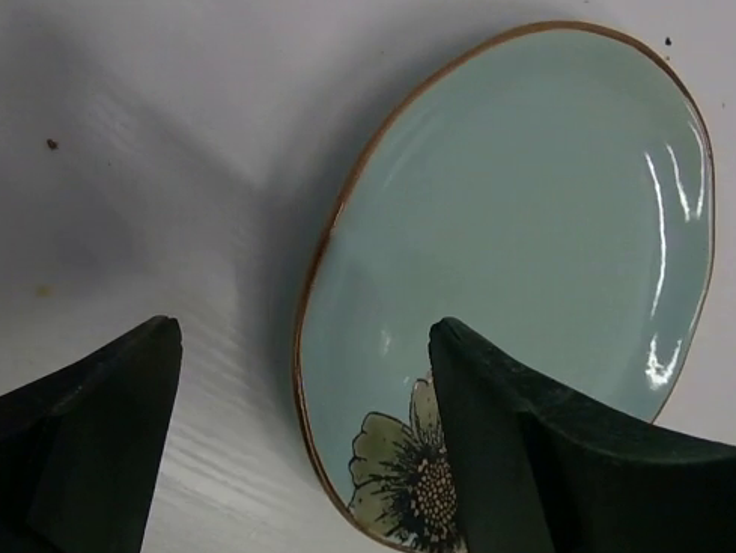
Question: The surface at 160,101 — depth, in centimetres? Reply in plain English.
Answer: The depth is 14.8 cm.

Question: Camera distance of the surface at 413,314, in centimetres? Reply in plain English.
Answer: The depth is 20.6 cm.

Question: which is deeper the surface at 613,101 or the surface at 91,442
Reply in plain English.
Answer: It would be the surface at 613,101.

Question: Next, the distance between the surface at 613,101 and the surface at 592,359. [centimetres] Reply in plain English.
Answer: That's roughly 10.9 cm.

